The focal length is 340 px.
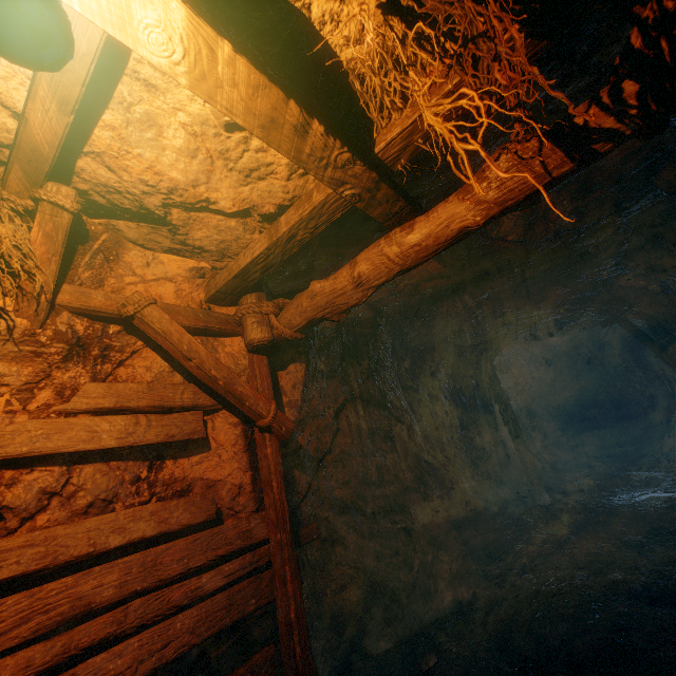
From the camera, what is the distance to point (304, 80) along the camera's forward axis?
2062 mm

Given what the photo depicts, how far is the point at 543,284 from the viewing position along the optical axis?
647 centimetres

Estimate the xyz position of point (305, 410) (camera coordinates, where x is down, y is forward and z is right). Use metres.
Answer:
(0.97, 4.53, -0.43)

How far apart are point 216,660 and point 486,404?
913 cm

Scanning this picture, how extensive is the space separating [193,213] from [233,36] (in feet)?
4.91

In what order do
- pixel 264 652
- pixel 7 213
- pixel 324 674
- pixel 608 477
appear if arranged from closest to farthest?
pixel 7 213
pixel 264 652
pixel 324 674
pixel 608 477

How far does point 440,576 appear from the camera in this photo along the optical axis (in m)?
5.04

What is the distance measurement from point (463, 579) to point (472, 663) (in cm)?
144

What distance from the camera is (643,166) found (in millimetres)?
3773

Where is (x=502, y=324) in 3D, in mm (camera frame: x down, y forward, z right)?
(-333, 8523, 4142)

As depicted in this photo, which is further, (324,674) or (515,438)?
(515,438)

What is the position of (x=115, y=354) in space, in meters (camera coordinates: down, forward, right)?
(0.14, 2.91, -1.91)

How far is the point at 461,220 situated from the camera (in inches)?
96.4

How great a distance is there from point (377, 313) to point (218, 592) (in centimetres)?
442

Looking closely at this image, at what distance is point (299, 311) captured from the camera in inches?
134

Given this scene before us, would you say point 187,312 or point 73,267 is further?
point 187,312

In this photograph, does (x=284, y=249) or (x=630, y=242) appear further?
(x=630, y=242)

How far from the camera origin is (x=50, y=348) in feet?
7.92

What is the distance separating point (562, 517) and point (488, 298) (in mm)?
5191

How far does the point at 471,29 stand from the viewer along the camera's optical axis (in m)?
1.53

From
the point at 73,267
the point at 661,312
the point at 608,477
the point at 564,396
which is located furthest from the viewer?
the point at 564,396

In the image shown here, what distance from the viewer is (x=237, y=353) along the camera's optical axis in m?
3.67

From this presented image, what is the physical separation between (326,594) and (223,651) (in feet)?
4.71
